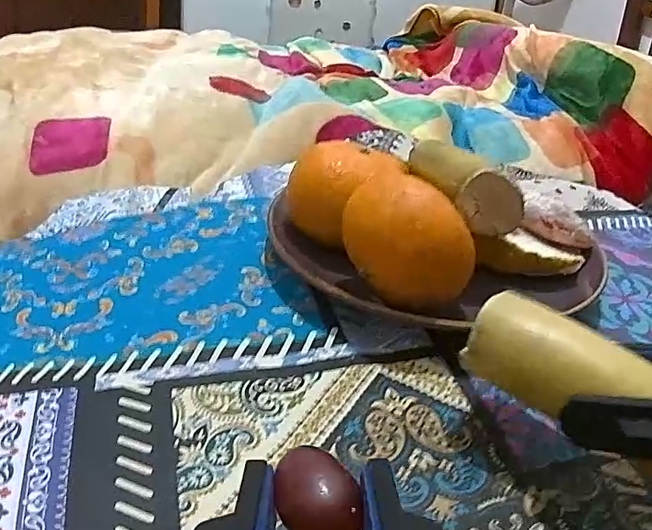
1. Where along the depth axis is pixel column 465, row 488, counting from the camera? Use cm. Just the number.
16.6
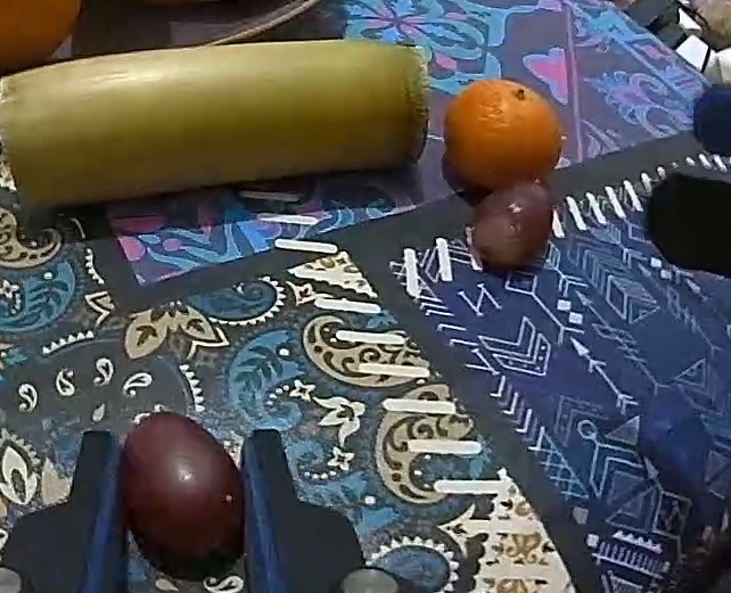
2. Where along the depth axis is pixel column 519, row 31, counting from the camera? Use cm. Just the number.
27.5
